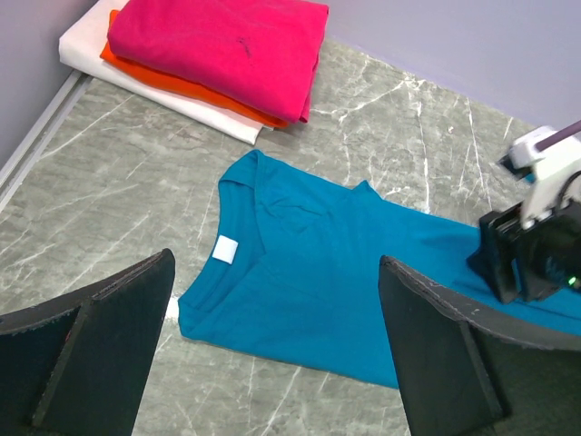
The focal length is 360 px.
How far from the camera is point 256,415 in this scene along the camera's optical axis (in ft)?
1.12

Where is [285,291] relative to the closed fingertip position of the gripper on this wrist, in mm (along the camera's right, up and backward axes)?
(2, -60, -240)

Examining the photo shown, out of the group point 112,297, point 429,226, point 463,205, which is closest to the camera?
point 112,297

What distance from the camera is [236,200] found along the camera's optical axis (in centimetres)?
41.9

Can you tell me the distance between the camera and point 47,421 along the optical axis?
7.6cm

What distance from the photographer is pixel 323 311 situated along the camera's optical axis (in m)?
0.39

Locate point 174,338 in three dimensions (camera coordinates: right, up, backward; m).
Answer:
(-0.113, -0.116, -0.349)

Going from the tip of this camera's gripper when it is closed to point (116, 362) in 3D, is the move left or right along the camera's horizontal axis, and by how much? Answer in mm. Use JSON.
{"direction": "left", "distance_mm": 44}

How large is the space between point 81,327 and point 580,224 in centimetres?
37.0

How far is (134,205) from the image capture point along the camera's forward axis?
389 mm

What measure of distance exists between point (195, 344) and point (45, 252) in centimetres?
17.4

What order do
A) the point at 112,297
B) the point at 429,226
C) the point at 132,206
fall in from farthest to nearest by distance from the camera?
the point at 429,226
the point at 132,206
the point at 112,297

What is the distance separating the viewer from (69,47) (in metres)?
0.42

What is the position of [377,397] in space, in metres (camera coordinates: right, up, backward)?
(0.094, -0.190, -0.378)

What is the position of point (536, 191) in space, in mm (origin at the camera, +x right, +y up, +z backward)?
(209, 25, -297)

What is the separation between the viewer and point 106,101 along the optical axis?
429mm

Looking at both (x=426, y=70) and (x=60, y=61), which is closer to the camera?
(x=60, y=61)

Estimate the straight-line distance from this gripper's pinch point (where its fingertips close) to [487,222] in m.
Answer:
0.26

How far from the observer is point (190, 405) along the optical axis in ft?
1.08

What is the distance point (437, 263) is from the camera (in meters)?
0.46

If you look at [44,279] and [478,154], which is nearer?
[44,279]

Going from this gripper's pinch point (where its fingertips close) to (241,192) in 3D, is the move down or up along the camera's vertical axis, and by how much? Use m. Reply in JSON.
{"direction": "up", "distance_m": 0.051}

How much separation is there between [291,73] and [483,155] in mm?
348

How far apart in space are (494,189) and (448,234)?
0.458ft

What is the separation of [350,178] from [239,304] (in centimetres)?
22.7

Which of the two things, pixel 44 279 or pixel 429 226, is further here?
pixel 429 226

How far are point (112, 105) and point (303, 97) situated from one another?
233 mm
